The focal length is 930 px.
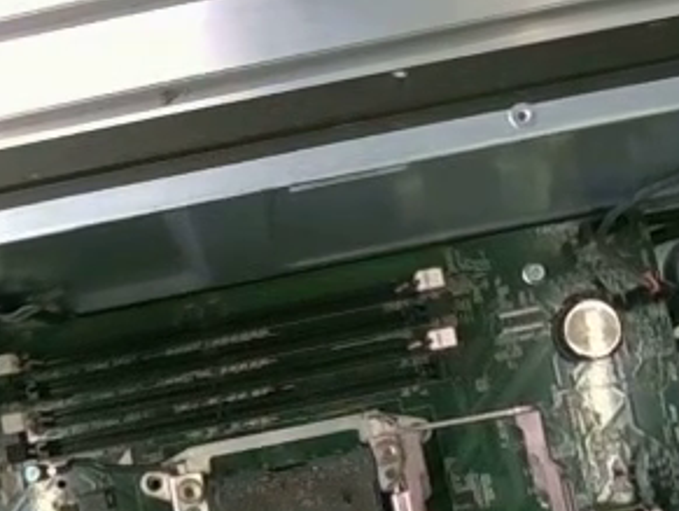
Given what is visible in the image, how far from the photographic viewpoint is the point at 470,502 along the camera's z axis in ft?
1.051

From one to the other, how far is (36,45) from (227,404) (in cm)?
16.4

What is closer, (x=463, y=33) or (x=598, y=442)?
(x=598, y=442)

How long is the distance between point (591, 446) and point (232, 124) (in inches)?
7.96

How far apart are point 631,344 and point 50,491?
0.692 ft

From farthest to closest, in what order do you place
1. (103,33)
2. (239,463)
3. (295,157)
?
(103,33), (239,463), (295,157)

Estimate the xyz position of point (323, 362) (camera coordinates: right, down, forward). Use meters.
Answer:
(-0.006, 0.038, 0.324)

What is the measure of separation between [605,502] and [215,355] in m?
0.145

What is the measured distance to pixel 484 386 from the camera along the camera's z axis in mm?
329

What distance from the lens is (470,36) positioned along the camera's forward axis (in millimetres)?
372

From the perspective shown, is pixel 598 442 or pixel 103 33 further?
pixel 103 33

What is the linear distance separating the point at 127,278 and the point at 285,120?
0.142 meters

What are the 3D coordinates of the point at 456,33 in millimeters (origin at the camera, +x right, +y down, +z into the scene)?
(44, -84, 373)

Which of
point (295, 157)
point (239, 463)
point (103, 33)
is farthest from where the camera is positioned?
point (103, 33)

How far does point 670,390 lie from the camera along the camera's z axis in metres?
0.333

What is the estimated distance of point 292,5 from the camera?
1.231ft

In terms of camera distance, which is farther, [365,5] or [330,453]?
[365,5]

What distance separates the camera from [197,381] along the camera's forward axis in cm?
32.0

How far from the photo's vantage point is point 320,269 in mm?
328

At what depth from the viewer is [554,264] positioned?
33.9 centimetres

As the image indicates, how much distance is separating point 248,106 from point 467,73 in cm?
4.4

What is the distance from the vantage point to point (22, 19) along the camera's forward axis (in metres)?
0.369

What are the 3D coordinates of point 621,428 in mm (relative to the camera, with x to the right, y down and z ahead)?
(99, 61, 329)
